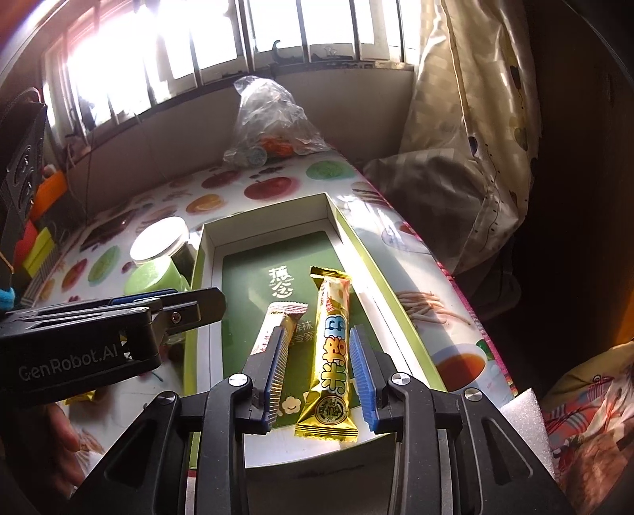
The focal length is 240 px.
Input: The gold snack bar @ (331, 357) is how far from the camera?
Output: 0.142 m
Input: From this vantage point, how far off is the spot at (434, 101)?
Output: 0.470 m
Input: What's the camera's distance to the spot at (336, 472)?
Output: 0.107 m
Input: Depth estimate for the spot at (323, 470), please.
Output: 0.109 m
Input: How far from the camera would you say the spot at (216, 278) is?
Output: 0.237 m
